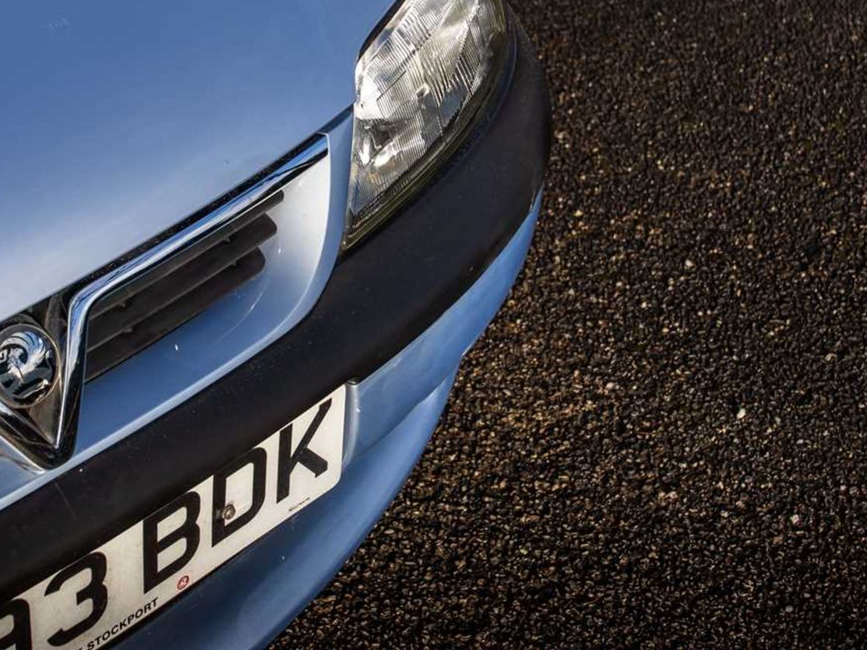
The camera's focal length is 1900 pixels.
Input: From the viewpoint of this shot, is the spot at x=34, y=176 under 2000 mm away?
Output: yes
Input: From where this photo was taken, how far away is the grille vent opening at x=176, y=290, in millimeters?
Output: 1649 mm
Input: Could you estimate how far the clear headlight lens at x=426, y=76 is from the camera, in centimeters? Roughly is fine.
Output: 183 cm
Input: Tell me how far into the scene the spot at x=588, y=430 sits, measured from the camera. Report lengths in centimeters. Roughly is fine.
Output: 225 cm
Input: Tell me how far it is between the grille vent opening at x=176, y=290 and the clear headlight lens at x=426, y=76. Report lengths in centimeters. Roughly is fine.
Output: 34 cm
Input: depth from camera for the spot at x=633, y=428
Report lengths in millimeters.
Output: 2254 mm
